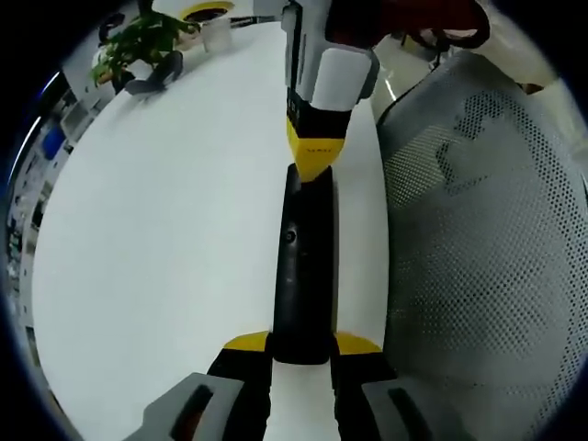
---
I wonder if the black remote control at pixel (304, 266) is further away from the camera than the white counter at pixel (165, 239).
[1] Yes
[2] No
2
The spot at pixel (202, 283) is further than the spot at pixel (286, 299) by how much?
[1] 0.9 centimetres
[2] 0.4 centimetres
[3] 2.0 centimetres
3
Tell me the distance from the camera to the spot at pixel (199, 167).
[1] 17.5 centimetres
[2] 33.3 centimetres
1
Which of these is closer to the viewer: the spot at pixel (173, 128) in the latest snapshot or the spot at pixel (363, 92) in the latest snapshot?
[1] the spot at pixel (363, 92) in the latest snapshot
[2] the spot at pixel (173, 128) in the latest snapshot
1
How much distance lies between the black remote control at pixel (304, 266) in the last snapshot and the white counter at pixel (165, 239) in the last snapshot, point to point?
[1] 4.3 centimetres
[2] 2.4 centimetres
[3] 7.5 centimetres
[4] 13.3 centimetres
4
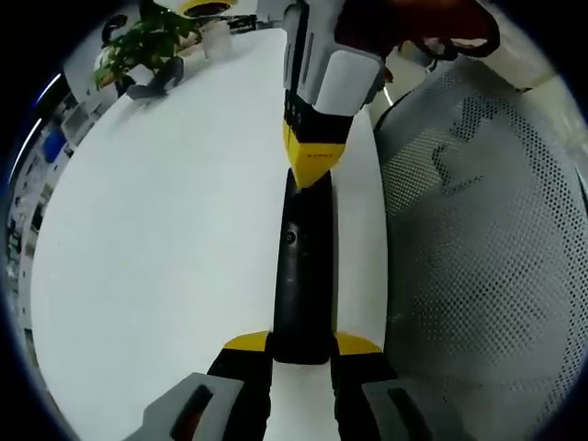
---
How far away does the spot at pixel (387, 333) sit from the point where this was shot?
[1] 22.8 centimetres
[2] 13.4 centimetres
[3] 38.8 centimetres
2
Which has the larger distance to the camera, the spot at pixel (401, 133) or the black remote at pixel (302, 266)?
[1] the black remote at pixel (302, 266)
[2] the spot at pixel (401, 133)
2
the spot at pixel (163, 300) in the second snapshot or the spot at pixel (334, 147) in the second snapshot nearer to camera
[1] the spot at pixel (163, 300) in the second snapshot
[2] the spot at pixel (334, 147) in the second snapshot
2
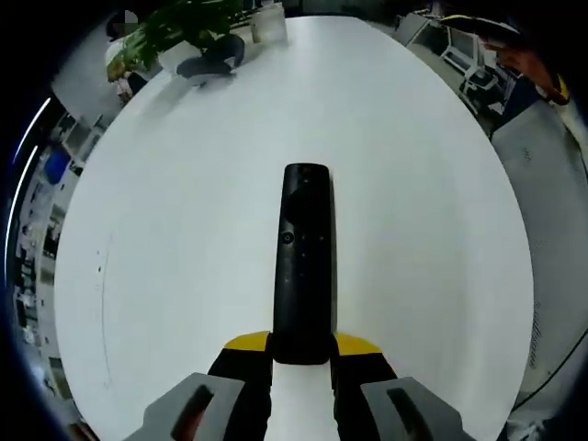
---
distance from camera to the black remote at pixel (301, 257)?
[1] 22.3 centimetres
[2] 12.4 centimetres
2
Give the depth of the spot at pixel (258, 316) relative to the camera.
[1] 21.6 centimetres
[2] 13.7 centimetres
2
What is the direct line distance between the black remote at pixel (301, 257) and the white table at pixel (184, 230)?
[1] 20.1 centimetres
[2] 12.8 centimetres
2
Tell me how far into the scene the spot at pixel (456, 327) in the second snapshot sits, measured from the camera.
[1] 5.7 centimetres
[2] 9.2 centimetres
2
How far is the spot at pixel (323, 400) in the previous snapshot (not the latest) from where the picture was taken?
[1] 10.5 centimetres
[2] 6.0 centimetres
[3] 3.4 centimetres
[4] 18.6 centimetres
1
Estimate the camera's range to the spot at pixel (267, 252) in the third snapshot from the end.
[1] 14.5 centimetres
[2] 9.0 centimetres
1
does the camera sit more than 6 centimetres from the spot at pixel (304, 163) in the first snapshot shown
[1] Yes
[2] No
1
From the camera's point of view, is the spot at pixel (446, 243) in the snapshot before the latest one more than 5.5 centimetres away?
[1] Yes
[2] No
1
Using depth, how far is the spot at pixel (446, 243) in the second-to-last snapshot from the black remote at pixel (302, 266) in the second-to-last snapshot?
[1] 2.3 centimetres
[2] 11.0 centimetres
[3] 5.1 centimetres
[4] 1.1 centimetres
2
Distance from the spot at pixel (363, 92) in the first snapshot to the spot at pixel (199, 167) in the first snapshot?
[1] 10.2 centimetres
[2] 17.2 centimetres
2
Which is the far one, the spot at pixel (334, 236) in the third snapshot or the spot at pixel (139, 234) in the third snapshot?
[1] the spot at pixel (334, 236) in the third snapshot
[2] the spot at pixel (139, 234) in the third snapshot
2
